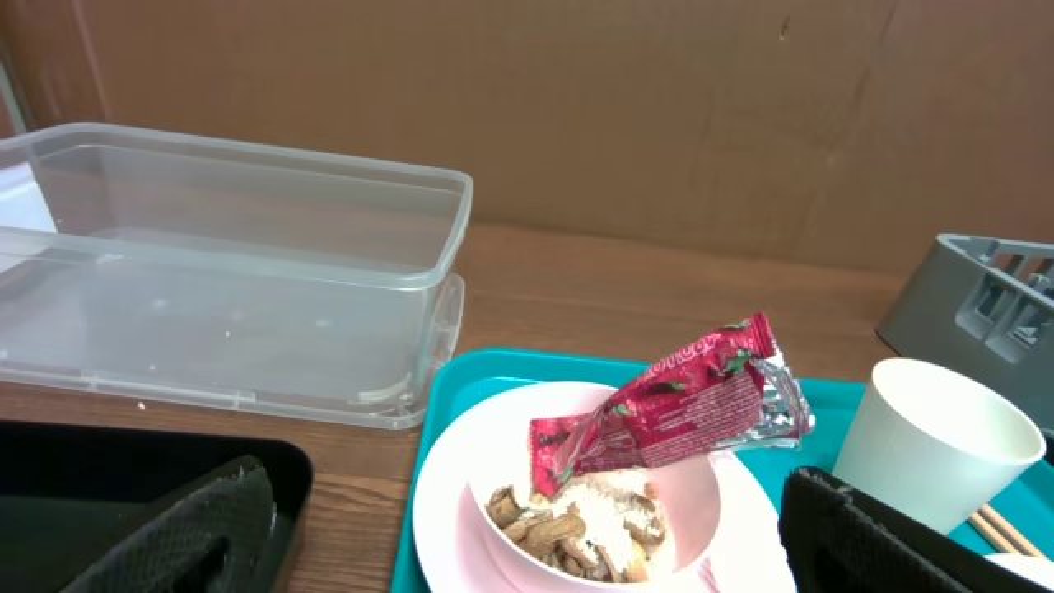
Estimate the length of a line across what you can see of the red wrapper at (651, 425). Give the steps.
Physical size ≈ 13.1 cm
Endpoints: (530, 471), (791, 373)
Size in the image = √((791 - 530)² + (471 - 373)²) = 279 px
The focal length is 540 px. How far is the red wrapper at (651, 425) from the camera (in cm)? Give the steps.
Depth = focal length × physical size / size in the image = 540 × 13.1 / 279 = 25.4 cm
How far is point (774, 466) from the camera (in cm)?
33.6
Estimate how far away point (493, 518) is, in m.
0.241
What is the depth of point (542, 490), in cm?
25.5
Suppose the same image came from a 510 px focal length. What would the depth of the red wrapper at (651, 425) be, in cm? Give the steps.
Depth = focal length × physical size / size in the image = 510 × 13.1 / 279 = 23.9 cm
